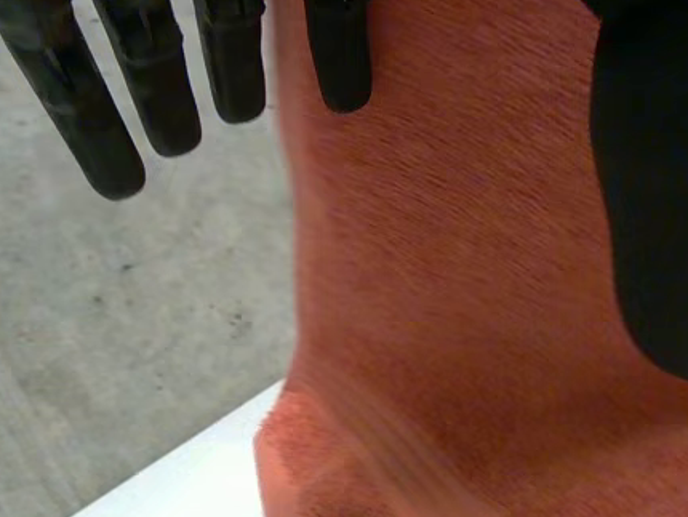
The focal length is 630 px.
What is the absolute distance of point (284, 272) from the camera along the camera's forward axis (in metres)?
0.667

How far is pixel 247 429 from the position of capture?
0.503m

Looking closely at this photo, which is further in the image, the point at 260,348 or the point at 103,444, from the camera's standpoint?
the point at 260,348

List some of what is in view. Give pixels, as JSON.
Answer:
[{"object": "towel", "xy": [472, 394]}]

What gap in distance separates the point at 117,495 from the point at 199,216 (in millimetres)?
270

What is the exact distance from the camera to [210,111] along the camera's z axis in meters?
0.652

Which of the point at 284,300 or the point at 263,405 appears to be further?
the point at 284,300

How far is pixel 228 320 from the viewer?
0.622m

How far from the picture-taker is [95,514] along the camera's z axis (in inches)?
18.93

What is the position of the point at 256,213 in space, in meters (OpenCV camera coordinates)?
(-0.091, -0.046, 0.663)

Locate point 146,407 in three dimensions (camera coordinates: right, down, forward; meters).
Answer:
(-0.180, 0.136, 0.563)

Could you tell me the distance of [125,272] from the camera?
1.892 feet

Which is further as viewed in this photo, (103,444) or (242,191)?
(242,191)

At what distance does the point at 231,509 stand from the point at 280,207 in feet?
1.272

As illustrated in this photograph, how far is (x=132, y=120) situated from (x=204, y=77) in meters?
0.093

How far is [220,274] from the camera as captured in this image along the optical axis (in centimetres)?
62.7

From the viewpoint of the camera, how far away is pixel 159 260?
597 millimetres
